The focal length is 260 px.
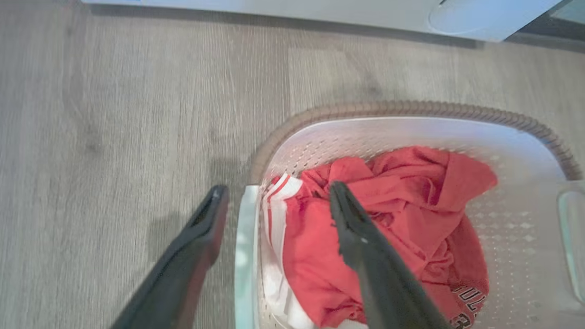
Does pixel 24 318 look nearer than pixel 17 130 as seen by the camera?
Yes

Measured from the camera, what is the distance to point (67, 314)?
254 mm

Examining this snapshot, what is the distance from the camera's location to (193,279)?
70 millimetres

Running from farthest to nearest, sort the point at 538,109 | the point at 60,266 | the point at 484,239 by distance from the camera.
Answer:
the point at 538,109
the point at 484,239
the point at 60,266

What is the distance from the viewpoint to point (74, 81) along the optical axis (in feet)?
0.974

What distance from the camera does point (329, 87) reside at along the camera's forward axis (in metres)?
0.361

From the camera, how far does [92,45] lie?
30.8cm

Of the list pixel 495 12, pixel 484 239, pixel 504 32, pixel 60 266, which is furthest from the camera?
pixel 504 32

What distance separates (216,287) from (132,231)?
0.112 metres

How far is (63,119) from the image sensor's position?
287mm

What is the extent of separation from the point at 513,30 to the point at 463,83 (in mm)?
97

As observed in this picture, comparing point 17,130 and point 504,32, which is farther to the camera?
point 504,32

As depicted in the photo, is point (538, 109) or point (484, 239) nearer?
point (484, 239)

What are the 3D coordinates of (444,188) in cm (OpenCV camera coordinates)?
(15.2, 2.4, 26.1)

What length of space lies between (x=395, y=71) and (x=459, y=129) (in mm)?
188

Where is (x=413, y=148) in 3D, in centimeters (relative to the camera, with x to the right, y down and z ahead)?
(12.7, -1.7, 27.2)

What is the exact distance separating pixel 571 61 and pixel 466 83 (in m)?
0.298

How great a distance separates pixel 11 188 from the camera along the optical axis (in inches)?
10.41

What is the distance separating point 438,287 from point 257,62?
1.140ft

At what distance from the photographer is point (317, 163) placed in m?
0.284

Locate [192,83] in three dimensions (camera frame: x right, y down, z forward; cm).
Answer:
(-12.9, -10.4, 32.4)

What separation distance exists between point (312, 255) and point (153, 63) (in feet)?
0.986

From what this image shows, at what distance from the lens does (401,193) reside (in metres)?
0.261
